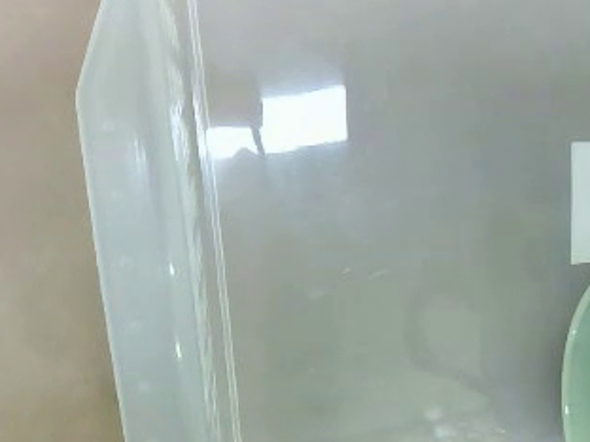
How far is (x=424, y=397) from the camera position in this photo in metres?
0.21

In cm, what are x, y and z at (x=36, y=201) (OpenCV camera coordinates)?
(-7.3, -0.7, 18.5)

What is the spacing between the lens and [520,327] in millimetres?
207

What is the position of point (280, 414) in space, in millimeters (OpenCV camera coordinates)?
(-3, 58, 200)

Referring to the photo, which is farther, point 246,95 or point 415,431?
point 415,431

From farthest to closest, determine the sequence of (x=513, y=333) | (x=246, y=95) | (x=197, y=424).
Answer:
(x=513, y=333)
(x=246, y=95)
(x=197, y=424)

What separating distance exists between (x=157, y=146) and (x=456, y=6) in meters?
0.12

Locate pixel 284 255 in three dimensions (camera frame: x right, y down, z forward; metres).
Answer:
(-0.003, 0.010, 0.192)

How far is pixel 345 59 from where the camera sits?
0.19m

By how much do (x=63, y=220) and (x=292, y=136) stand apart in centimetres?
6.8

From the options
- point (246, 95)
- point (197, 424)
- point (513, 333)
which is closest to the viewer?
point (197, 424)

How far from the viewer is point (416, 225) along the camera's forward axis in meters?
0.20

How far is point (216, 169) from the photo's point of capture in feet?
0.61

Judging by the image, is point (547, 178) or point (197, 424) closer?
point (197, 424)

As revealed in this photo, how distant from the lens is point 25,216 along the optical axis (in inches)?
7.28

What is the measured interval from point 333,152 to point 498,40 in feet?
0.20

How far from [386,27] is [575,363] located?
118 millimetres

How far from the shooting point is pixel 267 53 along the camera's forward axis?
0.18 m

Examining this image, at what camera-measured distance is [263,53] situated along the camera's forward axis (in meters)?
0.18

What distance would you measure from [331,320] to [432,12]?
9.3 centimetres

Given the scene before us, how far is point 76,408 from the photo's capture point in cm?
19.5

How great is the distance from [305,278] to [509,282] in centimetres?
6.4

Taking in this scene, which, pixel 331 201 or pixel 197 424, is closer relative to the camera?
pixel 197 424
